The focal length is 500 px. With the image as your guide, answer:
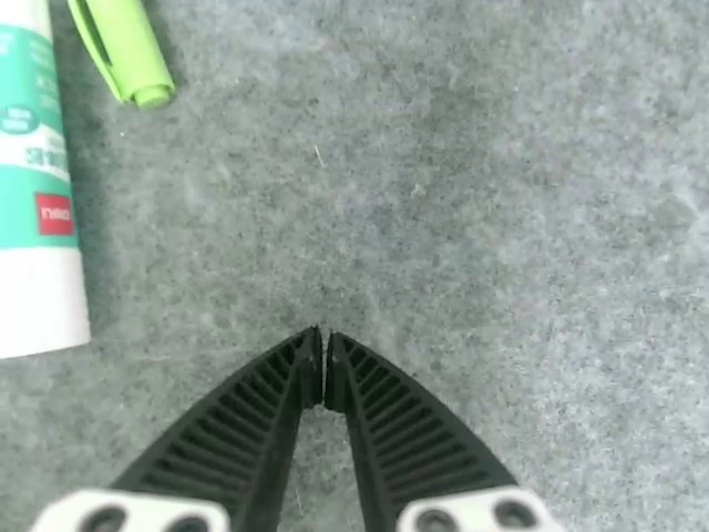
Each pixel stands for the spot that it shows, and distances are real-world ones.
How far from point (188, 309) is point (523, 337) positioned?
0.09 metres

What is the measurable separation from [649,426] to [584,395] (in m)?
0.02

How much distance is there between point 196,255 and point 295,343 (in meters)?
0.03

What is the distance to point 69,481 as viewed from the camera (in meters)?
0.12

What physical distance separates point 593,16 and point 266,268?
0.404 feet

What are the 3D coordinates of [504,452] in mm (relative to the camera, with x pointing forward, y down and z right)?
(140, 52, 39)

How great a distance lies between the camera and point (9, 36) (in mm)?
103

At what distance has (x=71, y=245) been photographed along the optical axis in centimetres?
11.1

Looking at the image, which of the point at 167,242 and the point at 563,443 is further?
the point at 563,443

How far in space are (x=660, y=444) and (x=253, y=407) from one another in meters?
0.12

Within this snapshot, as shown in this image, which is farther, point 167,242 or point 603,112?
point 603,112

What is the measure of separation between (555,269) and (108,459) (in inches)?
5.01

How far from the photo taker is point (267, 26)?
0.13 metres

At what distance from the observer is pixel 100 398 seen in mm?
119

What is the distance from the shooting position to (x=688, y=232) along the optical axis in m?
0.15

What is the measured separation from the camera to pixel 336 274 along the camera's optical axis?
13.1 cm

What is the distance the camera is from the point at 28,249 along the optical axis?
101 millimetres

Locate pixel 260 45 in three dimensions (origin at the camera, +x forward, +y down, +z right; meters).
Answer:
(0.129, -0.057, -0.027)

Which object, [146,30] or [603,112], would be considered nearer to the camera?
[146,30]

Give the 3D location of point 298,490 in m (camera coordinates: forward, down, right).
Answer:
(0.127, 0.057, -0.017)

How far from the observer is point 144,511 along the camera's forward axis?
0.226 feet
